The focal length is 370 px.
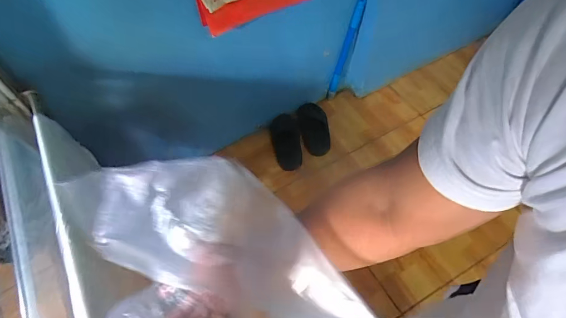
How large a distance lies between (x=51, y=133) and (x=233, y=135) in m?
0.997

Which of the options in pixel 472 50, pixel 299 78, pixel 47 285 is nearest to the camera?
pixel 47 285

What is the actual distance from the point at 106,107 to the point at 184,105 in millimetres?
284

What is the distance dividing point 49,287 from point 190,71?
785 millimetres

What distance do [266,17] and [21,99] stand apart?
0.739 m

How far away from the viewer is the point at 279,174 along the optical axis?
1532mm

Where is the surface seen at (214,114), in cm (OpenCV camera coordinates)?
(-29.0, -18.8, 157.6)

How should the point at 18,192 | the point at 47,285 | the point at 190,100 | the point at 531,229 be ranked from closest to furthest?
the point at 531,229 < the point at 18,192 < the point at 47,285 < the point at 190,100

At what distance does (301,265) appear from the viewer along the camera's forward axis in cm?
39.6

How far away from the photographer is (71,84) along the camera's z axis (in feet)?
3.691

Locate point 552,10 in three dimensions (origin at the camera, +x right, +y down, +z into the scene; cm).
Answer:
(14.7, -8.1, 20.2)

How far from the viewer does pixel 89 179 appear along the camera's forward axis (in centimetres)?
47.7

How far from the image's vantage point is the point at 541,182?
21.8 centimetres

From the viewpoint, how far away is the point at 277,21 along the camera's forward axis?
1.279m

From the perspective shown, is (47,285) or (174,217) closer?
(174,217)

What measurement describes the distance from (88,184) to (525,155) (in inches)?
18.75

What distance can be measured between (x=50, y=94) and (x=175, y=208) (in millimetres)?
913

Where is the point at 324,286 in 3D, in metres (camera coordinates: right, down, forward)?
(0.043, 0.134, 0.388)

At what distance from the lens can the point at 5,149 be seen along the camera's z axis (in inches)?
31.63

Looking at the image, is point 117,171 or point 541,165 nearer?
point 541,165

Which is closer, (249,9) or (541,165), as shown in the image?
(541,165)

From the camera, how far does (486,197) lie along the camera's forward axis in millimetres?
274

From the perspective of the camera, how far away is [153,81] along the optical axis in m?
1.243
